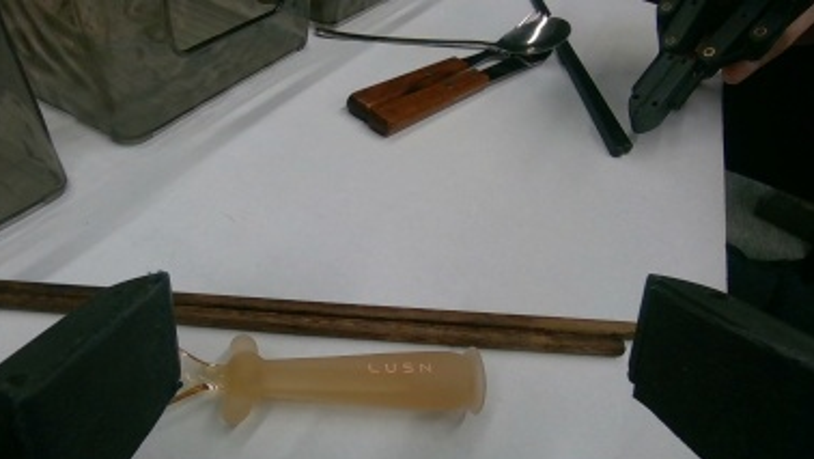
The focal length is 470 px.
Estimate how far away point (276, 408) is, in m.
0.146
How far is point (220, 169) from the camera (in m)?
0.215
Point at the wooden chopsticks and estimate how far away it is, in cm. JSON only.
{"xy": [337, 320], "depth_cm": 16.9}
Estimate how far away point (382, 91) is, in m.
0.259
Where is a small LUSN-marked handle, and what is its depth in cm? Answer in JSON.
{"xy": [354, 380], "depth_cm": 14.2}
